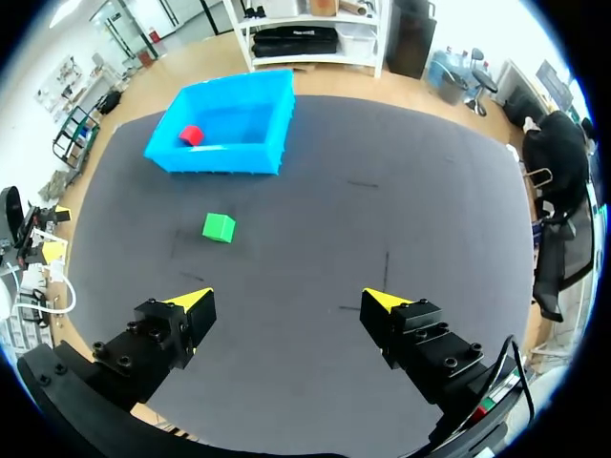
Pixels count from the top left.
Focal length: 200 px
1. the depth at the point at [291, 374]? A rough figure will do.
8 inches
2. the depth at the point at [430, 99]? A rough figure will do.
45 inches
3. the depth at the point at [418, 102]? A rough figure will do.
45 inches
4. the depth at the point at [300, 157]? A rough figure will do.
11 inches
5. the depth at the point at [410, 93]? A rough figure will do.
46 inches
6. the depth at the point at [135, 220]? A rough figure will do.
12 inches
